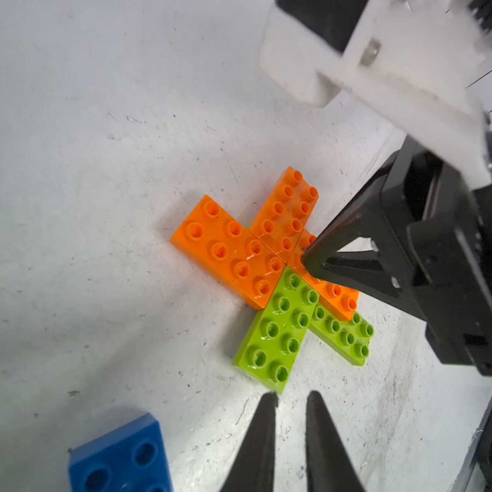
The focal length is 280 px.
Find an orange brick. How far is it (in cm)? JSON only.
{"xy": [210, 236], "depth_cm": 14.7}
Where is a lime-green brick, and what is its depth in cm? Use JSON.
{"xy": [268, 351], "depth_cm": 15.1}
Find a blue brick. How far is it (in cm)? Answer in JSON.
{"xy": [123, 462], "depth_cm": 10.6}
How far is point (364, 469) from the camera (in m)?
0.193
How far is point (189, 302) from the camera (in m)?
0.153
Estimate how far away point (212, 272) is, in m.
0.151
